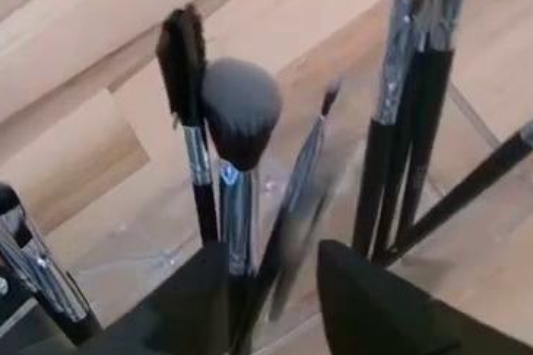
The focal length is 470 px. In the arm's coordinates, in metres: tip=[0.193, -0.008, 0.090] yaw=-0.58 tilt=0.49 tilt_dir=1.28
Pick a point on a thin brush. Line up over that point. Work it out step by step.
Thin brush: pixel (295, 192)
Going straight down, the gripper lands at: (292, 251)
Error right in the image ≈ 0.003 m
Error up in the image ≈ 0.027 m
Image right, in the arm's axes = (cos(yaw), sin(yaw)) = (cos(-0.58), sin(-0.58)) = (0.836, -0.548)
Image up, in the arm's axes = (-sin(yaw), cos(yaw)) = (0.548, 0.836)
Move = error right × image right + error up × image up = 0.003 × (0.836, -0.548) + 0.027 × (0.548, 0.836) = (0.017, 0.021) m
Goal = tip + move = (0.193, -0.008) + (0.017, 0.021) = (0.210, 0.013) m
Length of the move = √(0.017² + 0.021²) = 0.027 m
Lined up to begin with (within 0.02 m)? 0.027 ≥ 0.02, so no
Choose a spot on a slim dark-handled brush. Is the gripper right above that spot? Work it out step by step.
Slim dark-handled brush: pixel (240, 95)
Going straight down, the gripper lands at: (292, 251)
Error right in the image ≈ -0.008 m
Error up in the image ≈ 0.040 m
Image right, in the arm's axes = (cos(yaw), sin(yaw)) = (cos(-0.58), sin(-0.58)) = (0.836, -0.548)
Image up, in the arm's axes = (-sin(yaw), cos(yaw)) = (0.548, 0.836)
Move = error right × image right + error up × image up = -0.008 × (0.836, -0.548) + 0.040 × (0.548, 0.836) = (0.015, 0.038) m
Goal = tip + move = (0.193, -0.008) + (0.015, 0.038) = (0.208, 0.030) m
Length of the move = √(0.015² + 0.038²) = 0.041 m
Lined up (within 0.02 m)? 0.041 ≥ 0.02, so no
